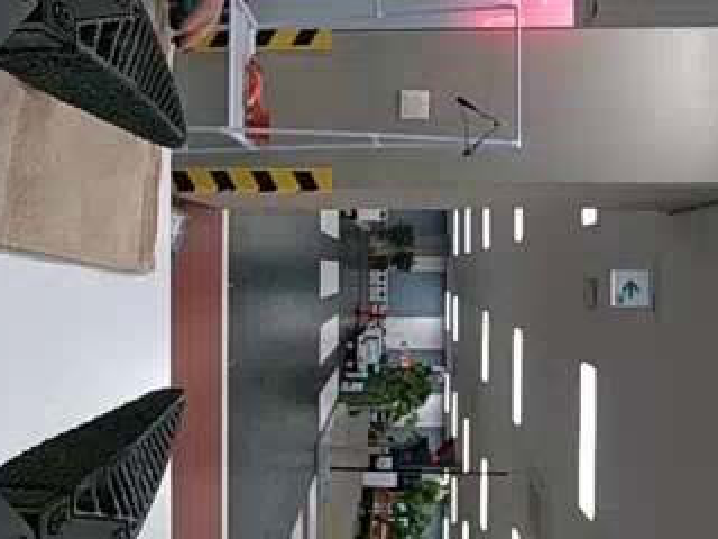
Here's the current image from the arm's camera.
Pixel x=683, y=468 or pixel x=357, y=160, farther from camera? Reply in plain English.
It's pixel x=683, y=468.
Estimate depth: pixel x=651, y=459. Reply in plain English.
About 3.0 metres from the camera.
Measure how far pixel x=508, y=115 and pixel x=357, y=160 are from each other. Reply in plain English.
They're about 0.7 metres apart.
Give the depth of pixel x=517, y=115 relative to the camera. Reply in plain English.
2.1 metres, roughly.
